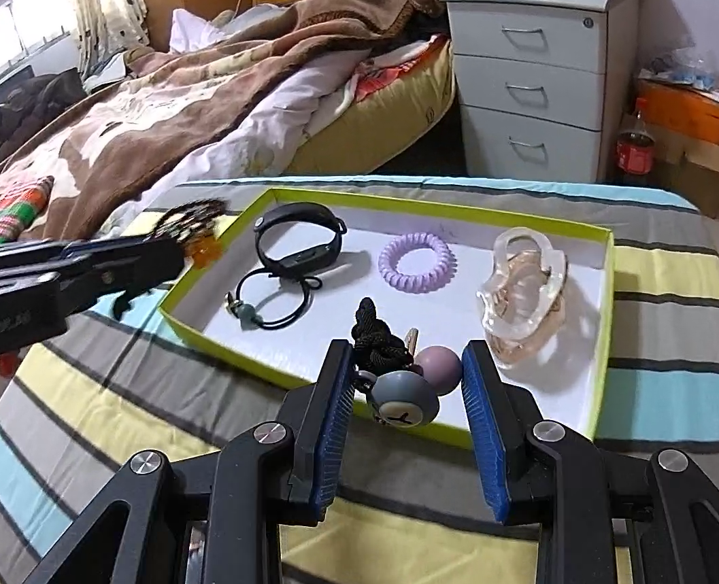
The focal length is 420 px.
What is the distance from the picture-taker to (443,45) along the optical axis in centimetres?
93.1

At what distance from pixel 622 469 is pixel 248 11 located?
214.5cm

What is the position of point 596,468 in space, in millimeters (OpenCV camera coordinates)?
(42, 34, 64)

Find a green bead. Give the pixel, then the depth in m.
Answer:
(247, 313), 0.284 m

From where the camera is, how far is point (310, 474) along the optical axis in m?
0.076

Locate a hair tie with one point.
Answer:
[401, 389]

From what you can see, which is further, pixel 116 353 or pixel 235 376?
pixel 116 353

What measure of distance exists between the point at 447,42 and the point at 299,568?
112.0 cm

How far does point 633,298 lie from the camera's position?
22.6 centimetres

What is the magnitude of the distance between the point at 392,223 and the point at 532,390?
0.164m

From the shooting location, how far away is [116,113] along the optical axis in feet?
3.703

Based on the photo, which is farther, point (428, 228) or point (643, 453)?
point (428, 228)

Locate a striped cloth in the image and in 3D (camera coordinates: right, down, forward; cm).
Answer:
[665,403], at (16.1, 6.6, 17.6)

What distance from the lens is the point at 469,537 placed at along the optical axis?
0.545 ft

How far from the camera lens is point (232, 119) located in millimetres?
772

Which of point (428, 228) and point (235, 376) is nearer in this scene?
point (235, 376)

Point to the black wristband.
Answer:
(298, 236)

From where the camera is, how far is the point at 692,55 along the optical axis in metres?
0.721

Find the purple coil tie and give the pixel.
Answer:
(417, 262)

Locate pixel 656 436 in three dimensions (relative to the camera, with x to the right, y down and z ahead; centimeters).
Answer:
(14.9, 8.0, 16.7)

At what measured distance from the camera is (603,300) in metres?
0.226

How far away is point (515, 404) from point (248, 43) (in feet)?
4.492
